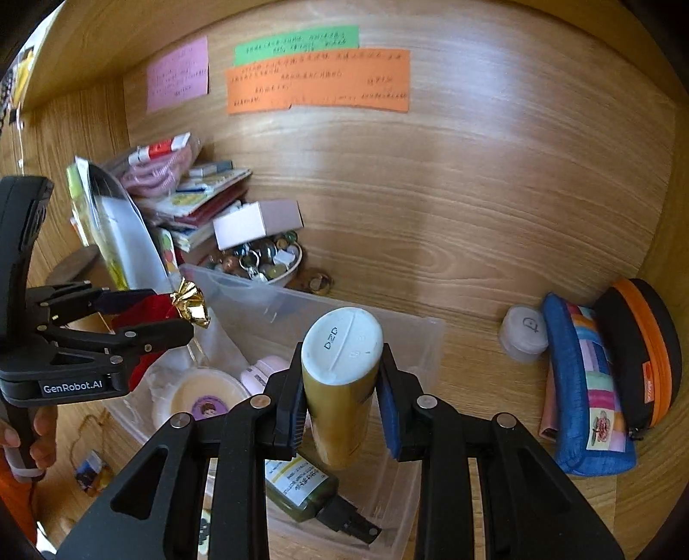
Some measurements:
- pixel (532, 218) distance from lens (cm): 20.8
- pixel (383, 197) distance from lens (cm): 25.9
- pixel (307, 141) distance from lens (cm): 24.9
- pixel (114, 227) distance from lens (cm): 25.9
